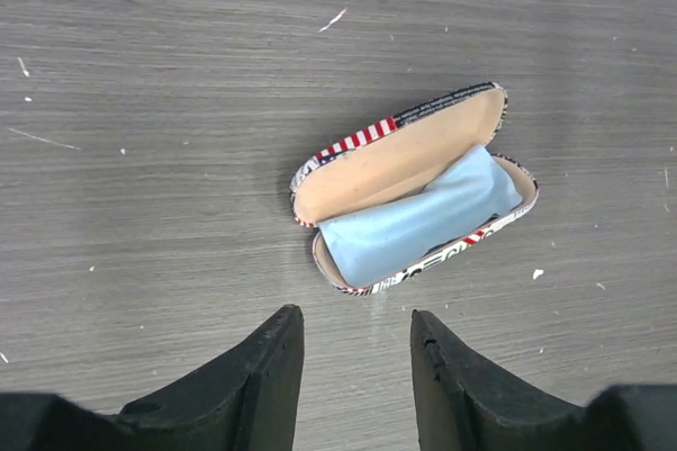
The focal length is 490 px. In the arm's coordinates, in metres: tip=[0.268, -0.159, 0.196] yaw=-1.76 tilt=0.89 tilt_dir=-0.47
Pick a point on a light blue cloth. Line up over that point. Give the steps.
Light blue cloth: pixel (381, 237)
Spot straight below the gripper: (271, 281)
Gap right in the picture ≈ 0.069 m
Gap up in the picture ≈ 0.028 m
Picture right, in the arm's axes = (cos(yaw), sin(yaw)) = (cos(-1.76), sin(-1.76)) = (-0.188, -0.982)
Picture up, in the arm's axes = (-sin(yaw), cos(yaw)) = (0.982, -0.188)
Move = gap right × picture right + gap up × picture up = 0.069 × (-0.188, -0.982) + 0.028 × (0.982, -0.188) = (0.015, -0.073) m
Goal = tip + move = (0.268, -0.159) + (0.015, -0.073) = (0.283, -0.232) m
Distance to move = √(0.015² + (-0.073)²) = 0.075 m
Lined up before moving (within 0.02 m)? 0.075 ≥ 0.02, so no
